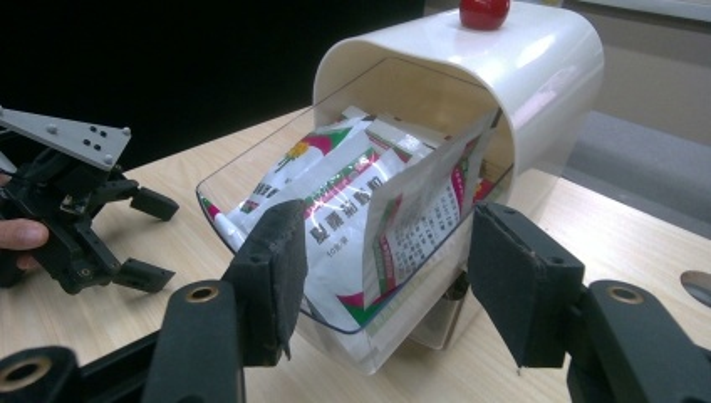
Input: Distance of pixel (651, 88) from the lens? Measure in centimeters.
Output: 120.8
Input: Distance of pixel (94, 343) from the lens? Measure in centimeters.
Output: 27.3
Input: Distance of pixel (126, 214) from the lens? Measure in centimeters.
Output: 38.5
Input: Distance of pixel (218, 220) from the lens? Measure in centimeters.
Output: 16.2
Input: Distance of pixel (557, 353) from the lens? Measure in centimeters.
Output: 7.5
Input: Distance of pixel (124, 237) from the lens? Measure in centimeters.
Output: 36.0
